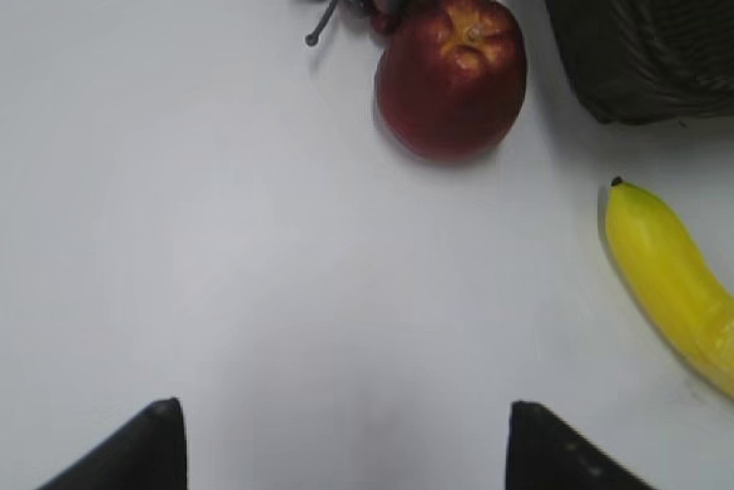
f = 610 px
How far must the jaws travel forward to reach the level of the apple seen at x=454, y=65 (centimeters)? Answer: Approximately 18.3 centimeters.
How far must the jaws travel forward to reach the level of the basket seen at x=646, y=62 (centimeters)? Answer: Approximately 18.4 centimeters.
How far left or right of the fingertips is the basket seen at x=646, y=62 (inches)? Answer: Probably 5.1 inches to the right.
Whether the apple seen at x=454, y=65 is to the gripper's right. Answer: yep
